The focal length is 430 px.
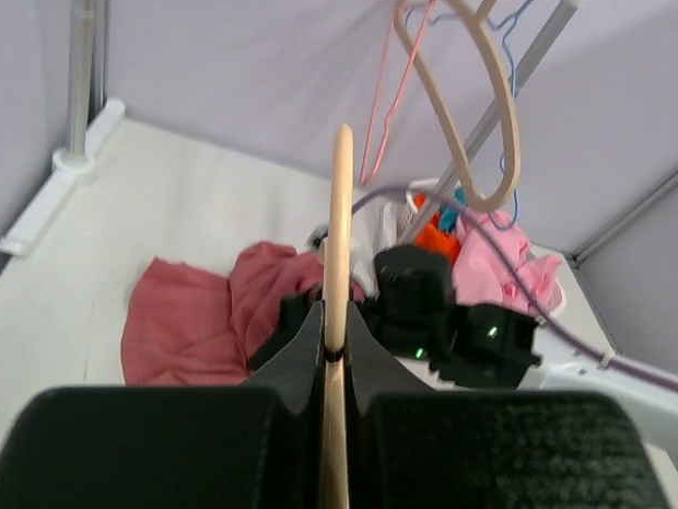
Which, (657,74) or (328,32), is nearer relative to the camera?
(328,32)

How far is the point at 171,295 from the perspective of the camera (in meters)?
0.574

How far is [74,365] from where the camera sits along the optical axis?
48.3 cm

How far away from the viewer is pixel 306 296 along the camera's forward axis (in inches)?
16.90

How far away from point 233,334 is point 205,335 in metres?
0.037

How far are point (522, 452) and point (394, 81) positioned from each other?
811mm

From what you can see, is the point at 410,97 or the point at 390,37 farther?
the point at 410,97

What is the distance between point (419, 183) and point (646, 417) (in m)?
0.603

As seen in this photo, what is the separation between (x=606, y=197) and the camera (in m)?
1.014

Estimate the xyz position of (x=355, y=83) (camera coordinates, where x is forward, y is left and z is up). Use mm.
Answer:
(768, -30, 307)

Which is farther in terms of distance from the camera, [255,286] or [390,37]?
[390,37]

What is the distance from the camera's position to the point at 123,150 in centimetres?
72.7

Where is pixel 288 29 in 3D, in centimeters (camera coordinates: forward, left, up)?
(69.1, 8.2, 36.5)

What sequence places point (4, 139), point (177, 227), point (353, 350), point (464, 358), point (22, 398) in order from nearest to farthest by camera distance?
point (353, 350) < point (464, 358) < point (22, 398) < point (4, 139) < point (177, 227)

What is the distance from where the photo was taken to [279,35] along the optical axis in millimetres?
699

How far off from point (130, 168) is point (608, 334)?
1.048 m

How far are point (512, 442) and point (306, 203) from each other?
2.660 ft

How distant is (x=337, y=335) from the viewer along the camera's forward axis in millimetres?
109

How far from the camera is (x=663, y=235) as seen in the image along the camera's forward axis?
3.196 ft

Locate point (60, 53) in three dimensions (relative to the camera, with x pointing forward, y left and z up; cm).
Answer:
(55.2, 36.1, 26.1)

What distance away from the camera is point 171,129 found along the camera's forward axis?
81.3cm

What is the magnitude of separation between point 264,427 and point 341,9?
755mm

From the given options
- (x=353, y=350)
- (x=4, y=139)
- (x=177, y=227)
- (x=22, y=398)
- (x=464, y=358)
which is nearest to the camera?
(x=353, y=350)
